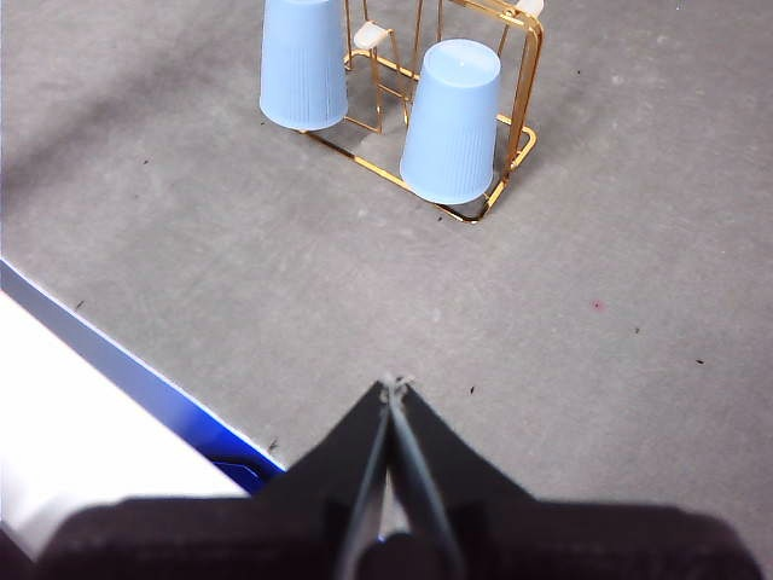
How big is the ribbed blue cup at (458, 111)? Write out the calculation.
Physical size ≈ 12.3 cm
Edges: (439, 202), (474, 41)
Size in the image = √((474 - 439)² + (202 - 41)²) = 165 px
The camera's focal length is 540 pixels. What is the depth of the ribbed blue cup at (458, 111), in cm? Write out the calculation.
Distance from the camera = focal length × physical size / size in the image = 540 × 12.3 / 165 = 40.3 cm
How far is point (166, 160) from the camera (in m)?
0.542
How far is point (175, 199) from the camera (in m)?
0.522
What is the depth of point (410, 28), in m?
0.615
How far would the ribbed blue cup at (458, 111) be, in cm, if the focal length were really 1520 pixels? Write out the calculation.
Distance from the camera = focal length × physical size / size in the image = 1520 × 12.3 / 165 = 113.3 cm
